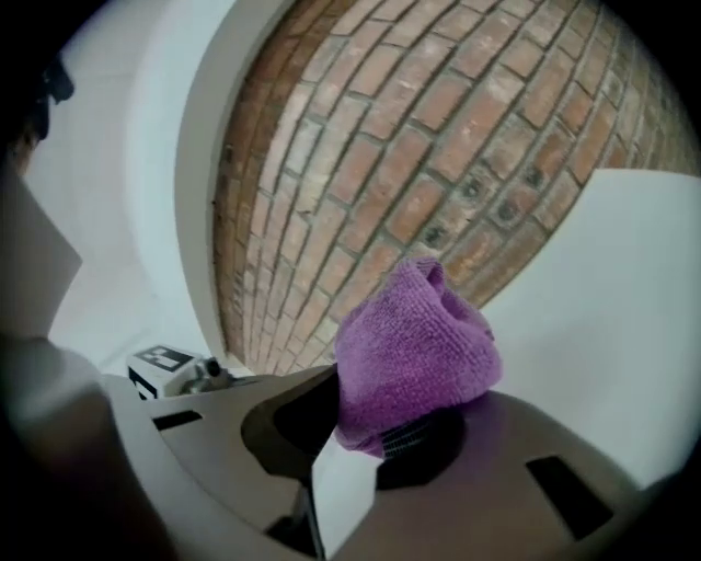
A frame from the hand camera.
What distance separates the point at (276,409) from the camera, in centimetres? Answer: The depth is 5.0 cm.
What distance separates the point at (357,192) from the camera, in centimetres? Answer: The depth is 26.2 cm.
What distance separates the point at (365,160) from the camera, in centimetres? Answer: The depth is 23.4 cm.
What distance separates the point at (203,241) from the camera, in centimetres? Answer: The depth is 40.3 cm.
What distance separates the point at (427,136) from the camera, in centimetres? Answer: The depth is 18.7 cm.
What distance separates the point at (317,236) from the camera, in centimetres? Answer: The depth is 32.9 cm.
